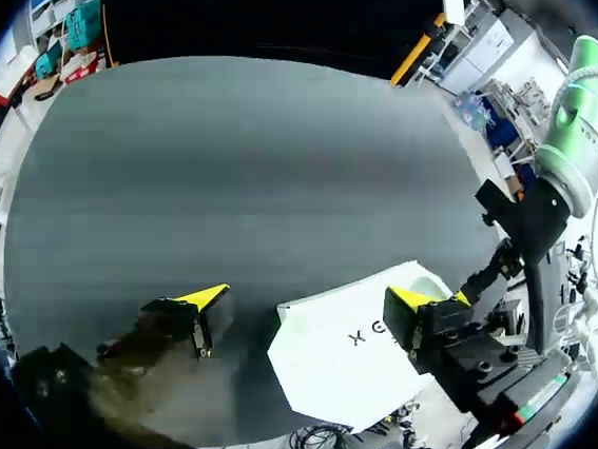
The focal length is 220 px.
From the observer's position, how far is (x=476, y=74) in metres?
2.35

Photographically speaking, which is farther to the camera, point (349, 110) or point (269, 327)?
point (349, 110)

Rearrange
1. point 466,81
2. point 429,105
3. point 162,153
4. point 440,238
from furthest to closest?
point 466,81, point 429,105, point 440,238, point 162,153

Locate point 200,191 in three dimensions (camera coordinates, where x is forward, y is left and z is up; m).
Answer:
(0.269, 0.128, 0.042)

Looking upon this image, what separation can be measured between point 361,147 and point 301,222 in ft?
0.66

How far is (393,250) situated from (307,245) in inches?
5.71

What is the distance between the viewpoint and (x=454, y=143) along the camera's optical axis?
54.4 centimetres

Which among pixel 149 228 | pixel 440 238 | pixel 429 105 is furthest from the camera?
pixel 429 105

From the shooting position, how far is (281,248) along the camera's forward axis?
27.7cm

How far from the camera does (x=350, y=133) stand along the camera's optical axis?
39.0 centimetres

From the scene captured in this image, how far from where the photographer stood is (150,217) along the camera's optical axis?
236mm

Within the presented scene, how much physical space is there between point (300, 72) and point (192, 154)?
0.32 metres

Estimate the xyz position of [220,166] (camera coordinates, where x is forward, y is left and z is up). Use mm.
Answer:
(289, 109, 80)

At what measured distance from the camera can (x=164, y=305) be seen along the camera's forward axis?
3.02 inches

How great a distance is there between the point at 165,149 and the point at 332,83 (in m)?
0.39

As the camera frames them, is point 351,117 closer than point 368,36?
Yes

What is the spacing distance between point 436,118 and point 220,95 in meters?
0.64

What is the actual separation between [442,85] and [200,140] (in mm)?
4284

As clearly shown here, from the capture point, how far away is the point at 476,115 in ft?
7.74

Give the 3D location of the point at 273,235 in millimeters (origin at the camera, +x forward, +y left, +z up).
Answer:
(280, 32, -14)

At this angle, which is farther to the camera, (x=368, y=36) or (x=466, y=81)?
(x=466, y=81)

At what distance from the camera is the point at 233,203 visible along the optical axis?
10.92 inches

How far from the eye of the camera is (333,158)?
0.35 metres
